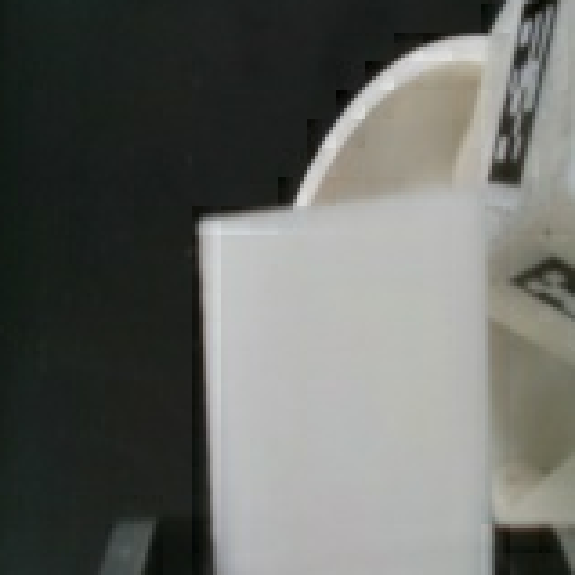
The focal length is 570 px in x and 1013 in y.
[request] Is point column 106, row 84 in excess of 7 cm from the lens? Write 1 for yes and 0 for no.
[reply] 1
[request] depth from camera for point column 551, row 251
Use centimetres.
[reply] 8.8
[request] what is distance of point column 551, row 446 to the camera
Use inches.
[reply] 6.0
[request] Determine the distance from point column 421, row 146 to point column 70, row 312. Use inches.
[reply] 4.2
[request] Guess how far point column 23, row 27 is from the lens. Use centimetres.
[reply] 16.9
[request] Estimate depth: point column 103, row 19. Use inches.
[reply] 6.6
